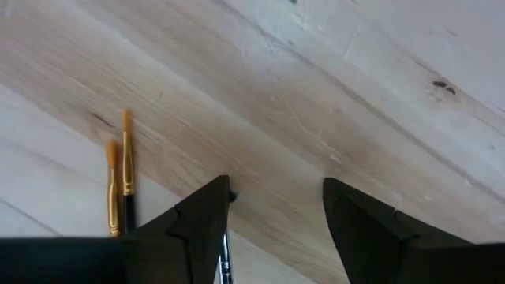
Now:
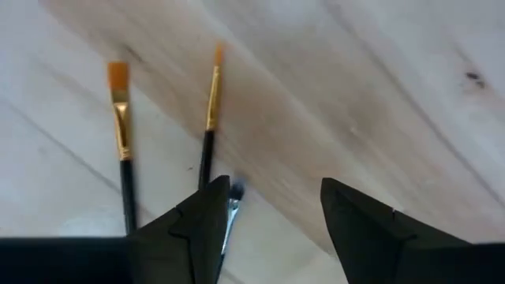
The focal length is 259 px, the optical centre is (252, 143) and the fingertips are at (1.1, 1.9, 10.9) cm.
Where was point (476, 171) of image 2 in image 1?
[474, 177]
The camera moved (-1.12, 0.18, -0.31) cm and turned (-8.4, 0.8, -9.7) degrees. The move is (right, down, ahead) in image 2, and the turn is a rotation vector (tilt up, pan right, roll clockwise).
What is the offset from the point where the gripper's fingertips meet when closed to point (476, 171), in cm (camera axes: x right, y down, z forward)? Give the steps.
Same point in image 1: (474, 177)
Lens distortion: small
Without the rotation = (474, 177) rotated by (8.4, -0.8, 9.7) degrees = (458, 174)
Disparity in x = 458 - 476 = -18 px
Pixels from centre = 458 - 252 = 206 px
Depth = (focal length · move right - pixels from centre · move ahead) / disparity = (259 · (-1.12) - 206 · (-0.31)) / (-18) = (-290.08 - (-63.86)) / (-18) = -226.22 / (-18) = 12.6 cm
Right of the camera ≈ 11.1 cm
Down from the camera ≈ 1.4 cm
From the fingertips = (right, down, depth) - fingertips = (11.1, 1.4, 12.6) - (1.1, 1.9, 10.9) = (10.0, -0.5, 1.7) cm
Between the fingers? no
